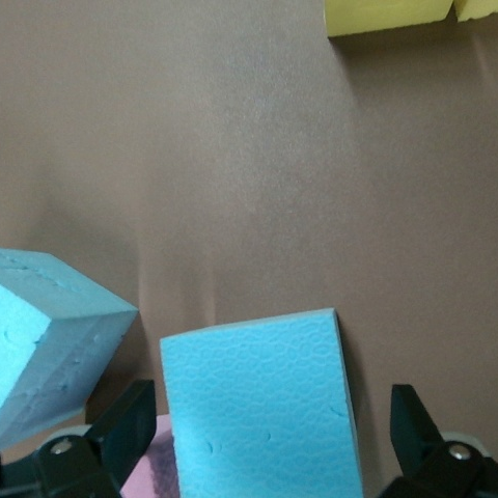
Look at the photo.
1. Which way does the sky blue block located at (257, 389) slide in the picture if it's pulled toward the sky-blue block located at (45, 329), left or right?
Left.
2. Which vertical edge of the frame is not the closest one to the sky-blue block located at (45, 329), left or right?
Right.
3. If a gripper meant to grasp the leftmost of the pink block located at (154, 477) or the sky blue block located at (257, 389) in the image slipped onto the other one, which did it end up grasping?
The sky blue block.
